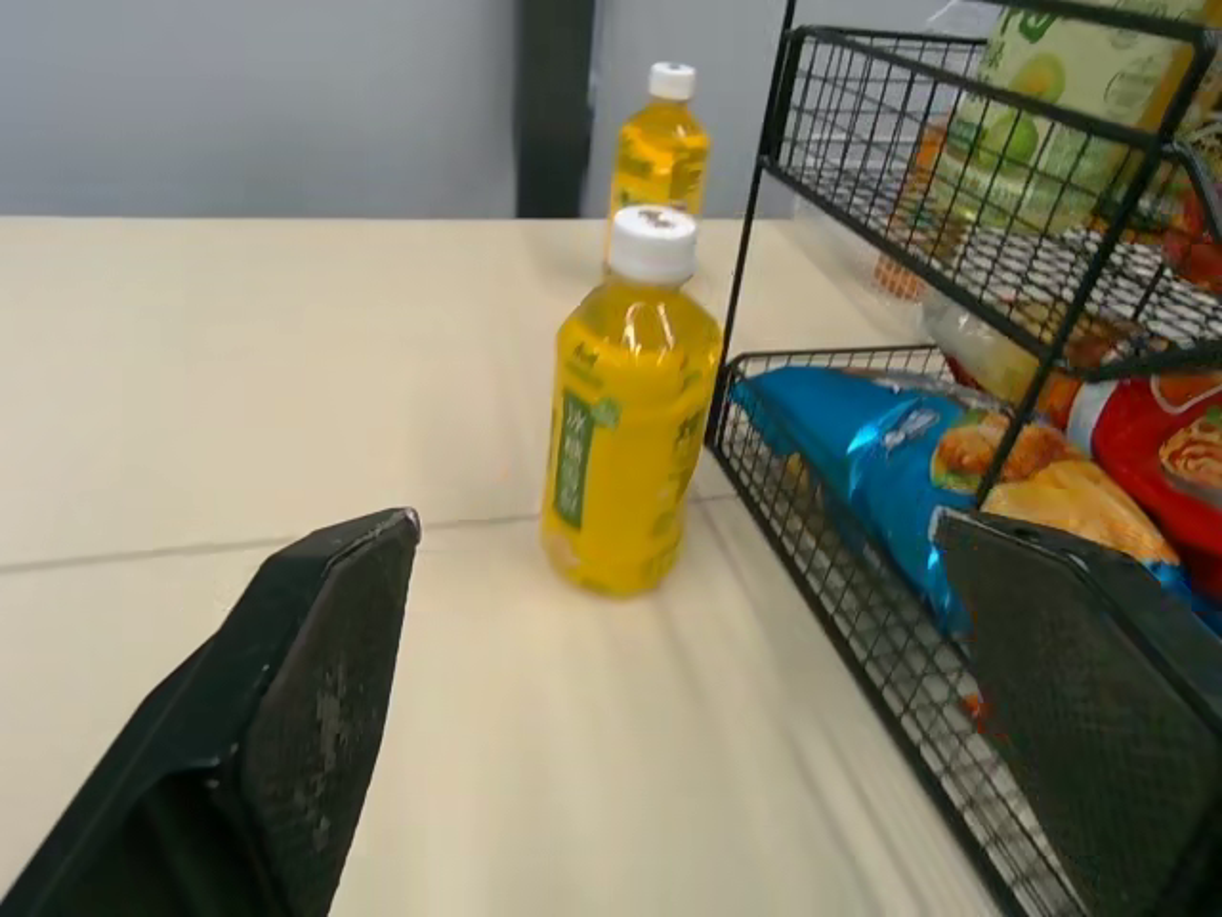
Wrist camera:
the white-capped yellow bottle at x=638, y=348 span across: 5.8 centimeters
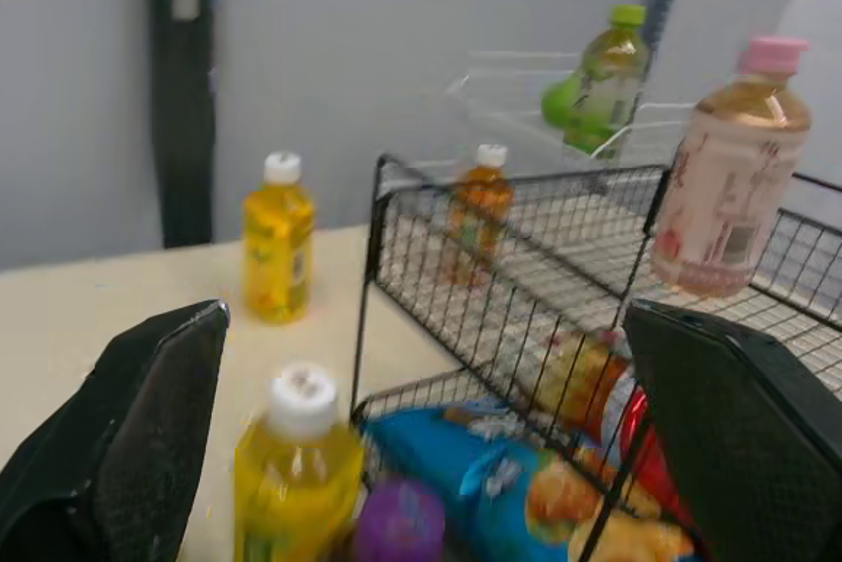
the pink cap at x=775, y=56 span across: 1.7 centimeters
